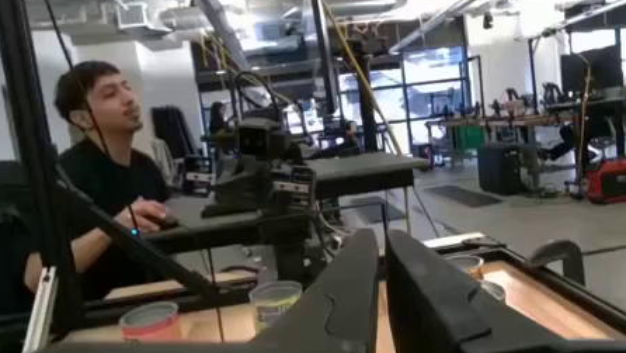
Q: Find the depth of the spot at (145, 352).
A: 0.036 m
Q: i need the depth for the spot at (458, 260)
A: 0.718 m
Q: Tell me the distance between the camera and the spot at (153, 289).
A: 0.868 m
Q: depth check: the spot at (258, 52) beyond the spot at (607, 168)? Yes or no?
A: yes
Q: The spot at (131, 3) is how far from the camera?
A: 4.669 m
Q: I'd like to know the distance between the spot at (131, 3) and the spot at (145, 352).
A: 5.277 m
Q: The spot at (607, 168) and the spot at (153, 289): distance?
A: 4.535 m
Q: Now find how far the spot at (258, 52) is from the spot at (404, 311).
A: 5.388 m
